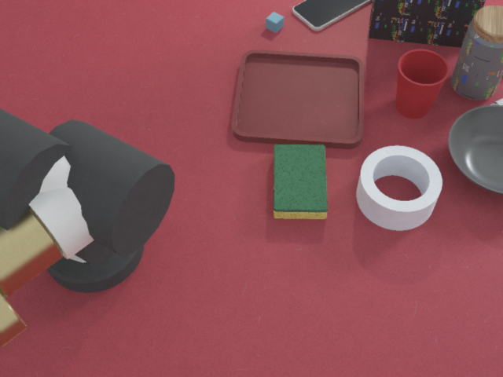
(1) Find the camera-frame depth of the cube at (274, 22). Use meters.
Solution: 1.09
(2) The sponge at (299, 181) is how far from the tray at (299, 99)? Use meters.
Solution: 0.17
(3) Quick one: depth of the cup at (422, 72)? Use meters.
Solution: 0.99
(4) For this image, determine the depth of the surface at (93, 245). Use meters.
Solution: 0.75
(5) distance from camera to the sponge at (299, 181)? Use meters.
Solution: 0.91
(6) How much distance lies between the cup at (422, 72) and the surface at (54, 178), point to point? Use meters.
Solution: 0.60
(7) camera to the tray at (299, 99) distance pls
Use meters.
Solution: 1.02
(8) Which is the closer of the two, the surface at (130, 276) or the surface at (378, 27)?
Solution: surface at (130, 276)
